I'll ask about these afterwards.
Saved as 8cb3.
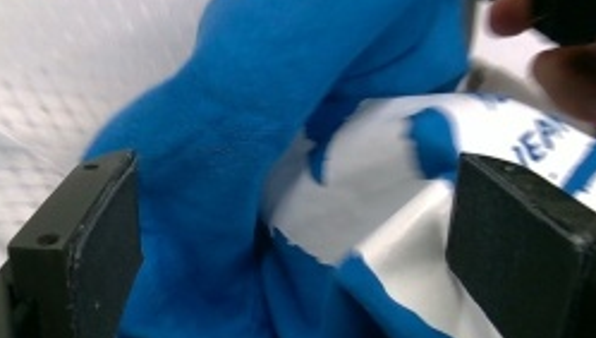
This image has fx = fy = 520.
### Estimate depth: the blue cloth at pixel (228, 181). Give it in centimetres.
14.0cm

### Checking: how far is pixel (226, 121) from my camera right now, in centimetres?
13.6cm

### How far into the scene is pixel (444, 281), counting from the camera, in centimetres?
10.5cm

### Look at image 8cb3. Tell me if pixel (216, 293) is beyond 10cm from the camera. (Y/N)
Y

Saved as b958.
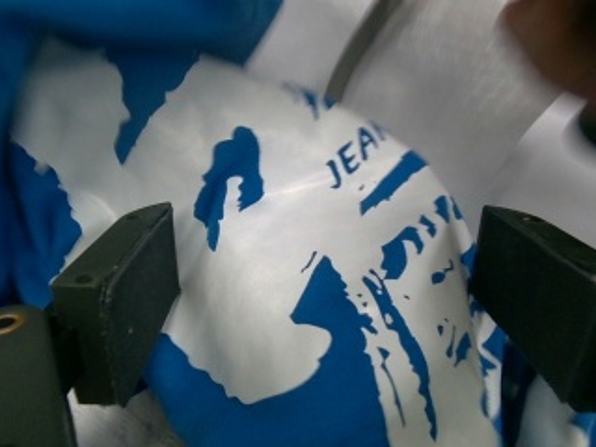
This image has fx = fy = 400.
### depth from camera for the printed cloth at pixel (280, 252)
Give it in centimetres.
9.3cm

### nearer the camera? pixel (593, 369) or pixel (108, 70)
Pixel (593, 369)

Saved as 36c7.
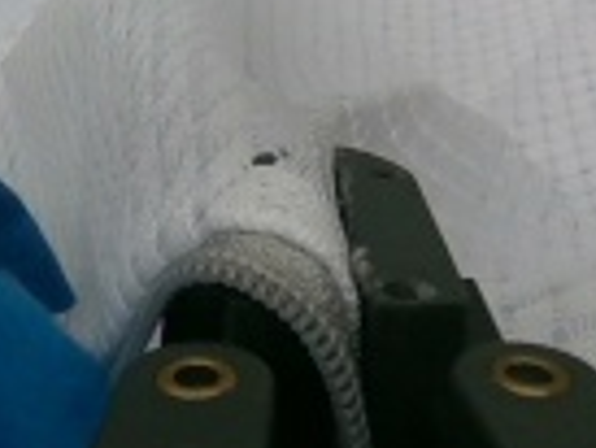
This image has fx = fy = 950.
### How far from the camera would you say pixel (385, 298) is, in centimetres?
8.2cm

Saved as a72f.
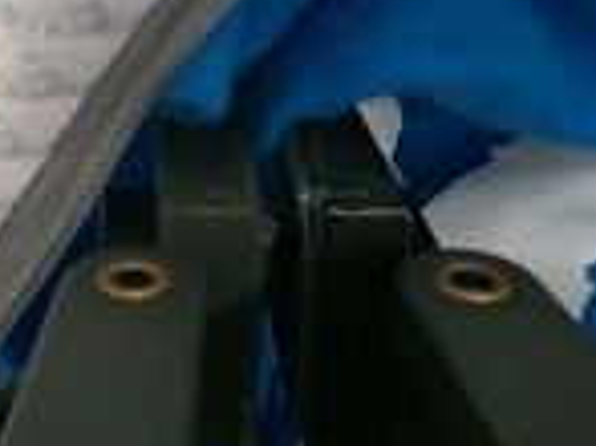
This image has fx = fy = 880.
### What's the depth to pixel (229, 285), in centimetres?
8.1cm

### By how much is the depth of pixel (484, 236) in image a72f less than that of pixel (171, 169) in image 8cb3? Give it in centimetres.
3.3cm

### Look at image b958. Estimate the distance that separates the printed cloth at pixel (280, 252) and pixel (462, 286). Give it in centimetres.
4.3cm

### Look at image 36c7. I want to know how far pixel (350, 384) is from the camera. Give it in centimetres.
8.4cm

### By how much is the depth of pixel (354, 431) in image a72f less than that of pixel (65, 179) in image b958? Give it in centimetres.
2.1cm

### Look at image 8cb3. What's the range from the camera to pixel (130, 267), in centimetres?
9.1cm

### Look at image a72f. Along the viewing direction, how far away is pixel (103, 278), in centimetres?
7.4cm

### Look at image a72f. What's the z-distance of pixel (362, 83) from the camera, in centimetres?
9.3cm

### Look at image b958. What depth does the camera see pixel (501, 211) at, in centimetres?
9.4cm

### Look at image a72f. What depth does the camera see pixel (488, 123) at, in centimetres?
10.0cm

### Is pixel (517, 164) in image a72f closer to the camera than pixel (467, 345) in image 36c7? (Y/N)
N

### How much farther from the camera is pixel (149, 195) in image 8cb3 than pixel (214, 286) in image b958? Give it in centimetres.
4.3cm

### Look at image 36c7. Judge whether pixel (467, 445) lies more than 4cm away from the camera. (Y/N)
Y

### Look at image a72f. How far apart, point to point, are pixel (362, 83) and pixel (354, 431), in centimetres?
3.5cm

